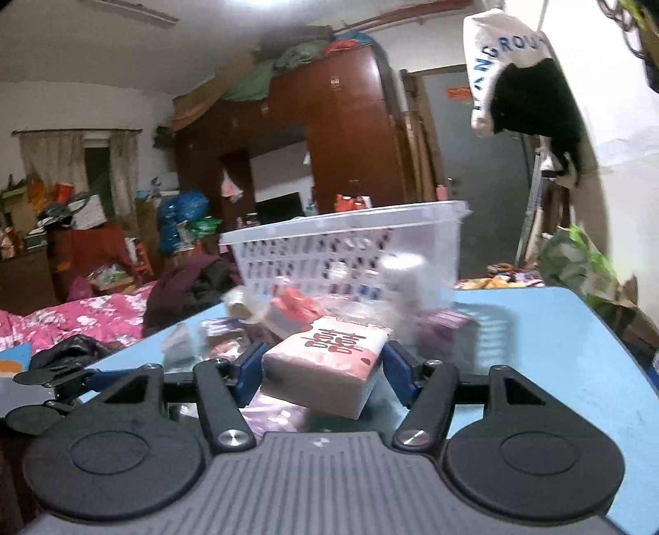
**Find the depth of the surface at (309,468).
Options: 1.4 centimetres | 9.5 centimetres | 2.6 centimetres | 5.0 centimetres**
5.0 centimetres

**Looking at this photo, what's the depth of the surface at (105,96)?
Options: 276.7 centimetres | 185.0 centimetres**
276.7 centimetres

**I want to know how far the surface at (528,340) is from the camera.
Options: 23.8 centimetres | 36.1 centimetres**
23.8 centimetres

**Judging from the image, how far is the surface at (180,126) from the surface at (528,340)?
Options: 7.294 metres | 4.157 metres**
4.157 metres

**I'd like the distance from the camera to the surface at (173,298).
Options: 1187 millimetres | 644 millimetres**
1187 millimetres

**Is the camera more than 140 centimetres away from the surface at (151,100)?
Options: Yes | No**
Yes

